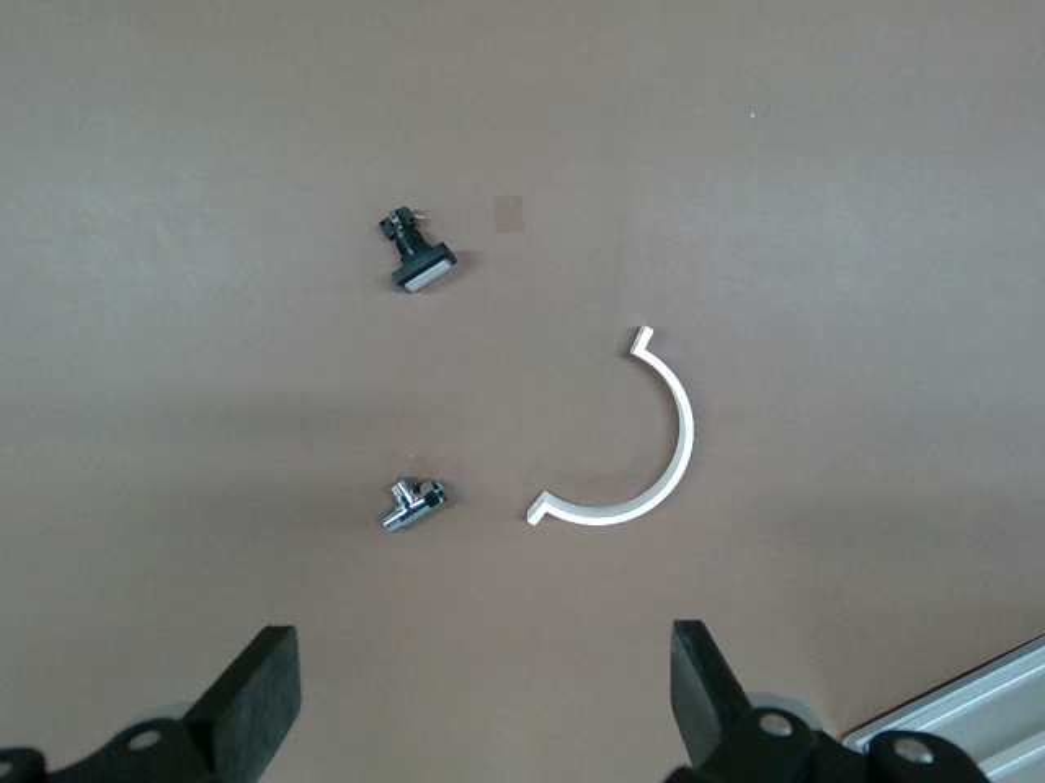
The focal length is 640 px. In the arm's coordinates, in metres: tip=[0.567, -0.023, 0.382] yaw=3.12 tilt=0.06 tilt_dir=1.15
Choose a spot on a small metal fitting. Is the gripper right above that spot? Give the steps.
Small metal fitting: pixel (415, 498)
Spot straight below the gripper: (526, 407)
Offset right in the image ≈ -0.097 m
Offset up in the image ≈ -0.076 m
Image right, in the arm's axes = (cos(yaw), sin(yaw)) = (cos(3.12), sin(3.12)) = (-1.000, 0.022)
Image up, in the arm's axes = (-sin(yaw), cos(yaw)) = (-0.022, -1.000)
Move = offset right · image right + offset up · image up = -0.097 · (-1.000, 0.022) + (-0.076) · (-0.022, -1.000) = (0.099, 0.074) m
New position = tip + move = (0.567, -0.023) + (0.099, 0.074) = (0.666, 0.051) m
Distance to move = √(0.099² + 0.074²) = 0.124 m
Lined up (within 0.02 m)? 0.124 ≥ 0.02, so no
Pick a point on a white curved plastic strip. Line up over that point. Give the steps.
White curved plastic strip: pixel (582, 514)
Spot straight below the gripper: (526, 407)
Offset right in the image ≈ 0.047 m
Offset up in the image ≈ -0.094 m
Image right, in the arm's axes = (cos(yaw), sin(yaw)) = (cos(3.12), sin(3.12)) = (-1.000, 0.022)
Image up, in the arm's axes = (-sin(yaw), cos(yaw)) = (-0.022, -1.000)
Move = offset right · image right + offset up · image up = 0.047 · (-1.000, 0.022) + (-0.094) · (-0.022, -1.000) = (-0.045, 0.095) m
New position = tip + move = (0.567, -0.023) + (-0.045, 0.095) = (0.522, 0.072) m
Distance to move = √((-0.045)² + 0.095²) = 0.105 m
Lined up before moving (within 0.02 m)? 0.105 ≥ 0.02, so no
